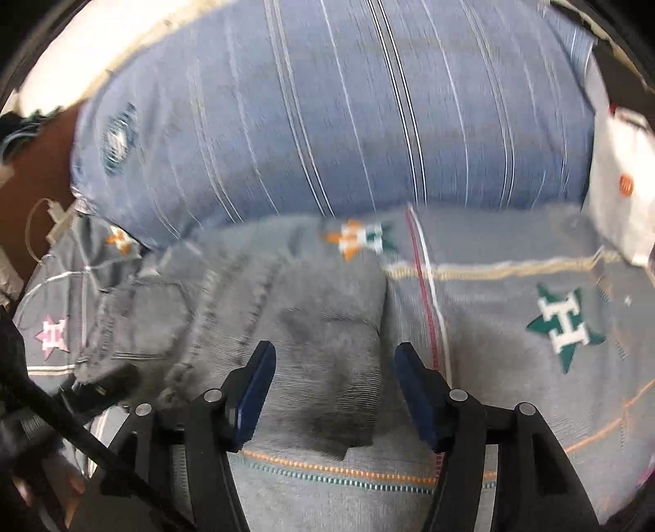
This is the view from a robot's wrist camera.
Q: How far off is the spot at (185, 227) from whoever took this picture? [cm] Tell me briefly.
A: The spot at (185, 227) sits 43.2 cm from the camera.
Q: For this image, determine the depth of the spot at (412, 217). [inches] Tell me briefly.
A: Along the camera's viewing axis, the spot at (412, 217) is 14.1 in out.
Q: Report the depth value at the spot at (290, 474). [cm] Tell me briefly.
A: The depth of the spot at (290, 474) is 16.6 cm.
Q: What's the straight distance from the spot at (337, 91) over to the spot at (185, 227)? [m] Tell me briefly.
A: As the crow flies, the spot at (337, 91) to the spot at (185, 227) is 0.370 m.
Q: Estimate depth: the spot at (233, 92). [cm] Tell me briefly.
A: Along the camera's viewing axis, the spot at (233, 92) is 29.8 cm out.
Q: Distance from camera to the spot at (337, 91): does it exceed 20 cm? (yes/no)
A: Yes
